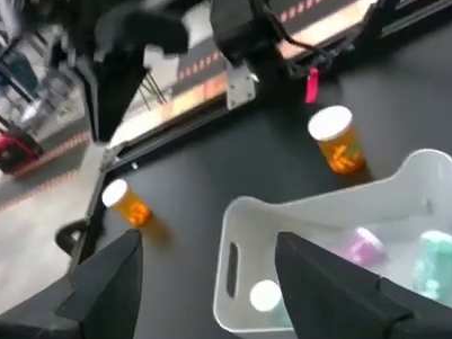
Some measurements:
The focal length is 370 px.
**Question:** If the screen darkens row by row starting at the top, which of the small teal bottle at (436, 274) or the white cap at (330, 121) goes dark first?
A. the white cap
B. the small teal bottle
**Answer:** A. the white cap

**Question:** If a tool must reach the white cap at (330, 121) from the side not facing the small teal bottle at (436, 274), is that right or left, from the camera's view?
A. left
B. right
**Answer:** A. left

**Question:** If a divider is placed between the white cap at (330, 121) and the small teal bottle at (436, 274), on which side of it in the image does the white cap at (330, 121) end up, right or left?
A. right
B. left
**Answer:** B. left

